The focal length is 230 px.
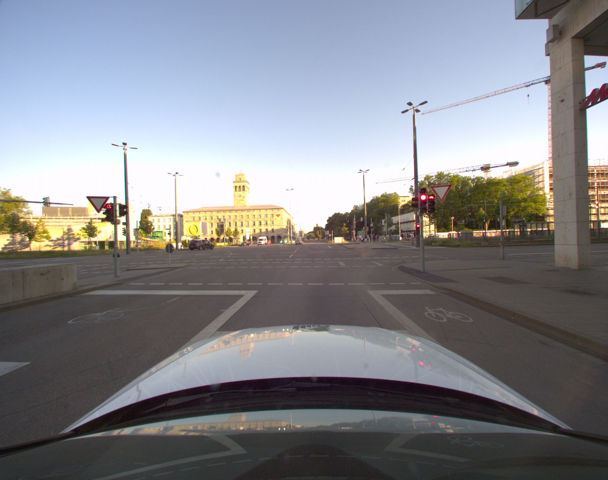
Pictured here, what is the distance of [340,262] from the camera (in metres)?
14.0

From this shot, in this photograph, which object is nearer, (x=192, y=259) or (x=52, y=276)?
(x=52, y=276)

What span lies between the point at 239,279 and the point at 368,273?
546 centimetres

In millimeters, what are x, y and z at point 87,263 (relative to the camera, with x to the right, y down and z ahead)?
(-19320, 2144, 19937)

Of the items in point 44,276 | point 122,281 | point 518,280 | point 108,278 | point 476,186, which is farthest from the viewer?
point 476,186

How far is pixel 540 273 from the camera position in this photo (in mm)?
8470

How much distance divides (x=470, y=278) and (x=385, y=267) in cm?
401

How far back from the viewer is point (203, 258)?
1946 centimetres

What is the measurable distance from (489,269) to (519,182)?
76.9 meters

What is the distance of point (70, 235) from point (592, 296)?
88465 millimetres

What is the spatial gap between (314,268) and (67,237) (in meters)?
80.3

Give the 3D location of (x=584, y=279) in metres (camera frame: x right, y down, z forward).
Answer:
(8.88, 1.28, 7.32)

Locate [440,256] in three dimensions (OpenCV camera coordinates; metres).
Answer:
(9.36, 1.22, 16.06)

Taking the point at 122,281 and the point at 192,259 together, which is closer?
the point at 122,281

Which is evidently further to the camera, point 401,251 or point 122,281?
point 401,251

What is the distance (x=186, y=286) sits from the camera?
24.4 ft

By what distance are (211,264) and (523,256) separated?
19.9 m

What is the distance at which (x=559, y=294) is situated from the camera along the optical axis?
5675mm

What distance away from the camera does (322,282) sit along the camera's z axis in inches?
316

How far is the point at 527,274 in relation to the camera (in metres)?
8.33

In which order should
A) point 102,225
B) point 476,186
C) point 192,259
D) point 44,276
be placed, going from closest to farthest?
1. point 44,276
2. point 192,259
3. point 102,225
4. point 476,186

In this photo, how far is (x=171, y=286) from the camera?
7589mm

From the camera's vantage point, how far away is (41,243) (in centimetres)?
6018
